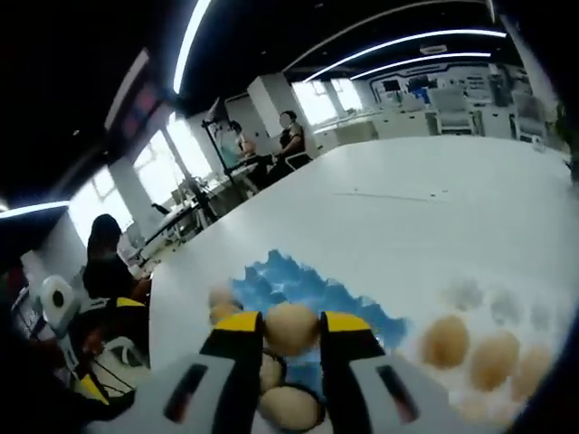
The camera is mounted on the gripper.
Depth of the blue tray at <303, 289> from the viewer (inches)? The depth is 8.6 in.
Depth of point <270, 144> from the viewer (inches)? The depth is 187.8 in.
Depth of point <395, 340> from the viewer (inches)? The depth is 4.6 in.
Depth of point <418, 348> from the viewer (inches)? The depth is 3.8 in.
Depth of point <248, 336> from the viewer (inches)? The depth is 2.9 in.
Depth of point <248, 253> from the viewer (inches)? The depth is 16.1 in.
